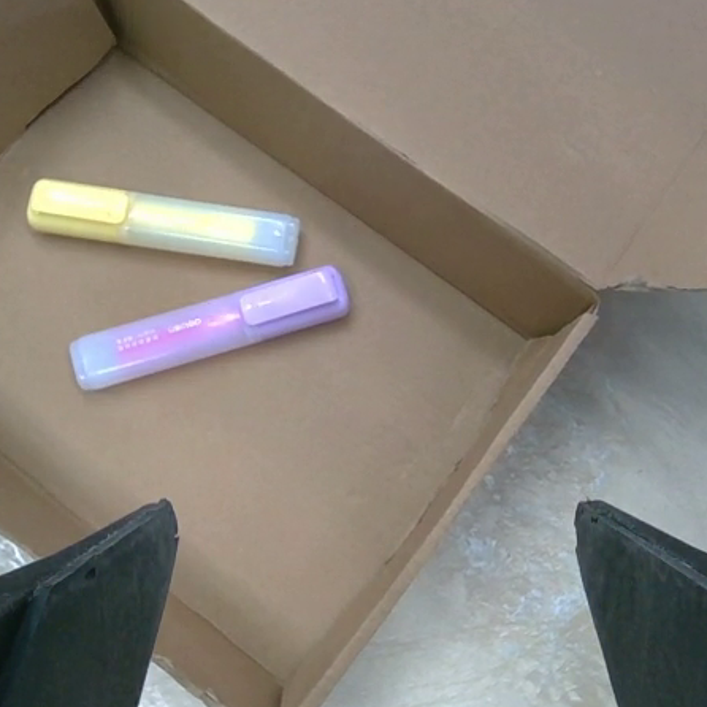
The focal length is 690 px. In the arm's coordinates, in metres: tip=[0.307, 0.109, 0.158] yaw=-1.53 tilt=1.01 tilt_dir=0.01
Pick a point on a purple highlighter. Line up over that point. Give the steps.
Purple highlighter: at (240, 319)
Spot straight below the gripper: (362, 503)
Gap right in the picture ≈ -0.052 m
Gap up in the picture ≈ 0.075 m
Picture right, in the arm's axes = (cos(yaw), sin(yaw)) = (cos(-1.53), sin(-1.53)) = (0.041, -0.999)
Picture up, in the arm's axes = (-sin(yaw), cos(yaw)) = (0.999, 0.041)
Move = gap right × picture right + gap up × picture up = -0.052 × (0.041, -0.999) + 0.075 × (0.999, 0.041) = (0.073, 0.055) m
Goal = tip + move = (0.307, 0.109) + (0.073, 0.055) = (0.380, 0.164) m
Length of the move = √(0.073² + 0.055²) = 0.091 m
Lined up to begin with (within 0.02 m)? 0.091 ≥ 0.02, so no
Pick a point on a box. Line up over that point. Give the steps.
Box: at (528, 148)
Spot straight below the gripper: (362, 503)
Gap right in the picture ≈ 0.064 m
Gap up in the picture ≈ 0.137 m
Picture right, in the arm's axes = (cos(yaw), sin(yaw)) = (cos(-1.53), sin(-1.53)) = (0.041, -0.999)
Picture up, in the arm's axes = (-sin(yaw), cos(yaw)) = (0.999, 0.041)
Move = gap right × picture right + gap up × picture up = 0.064 × (0.041, -0.999) + 0.137 × (0.999, 0.041) = (0.139, -0.058) m
Goal = tip + move = (0.307, 0.109) + (0.139, -0.058) = (0.446, 0.051) m
Length of the move = √(0.139² + (-0.058)²) = 0.151 m
Lined up to begin with (within 0.02 m)? 0.151 ≥ 0.02, so no
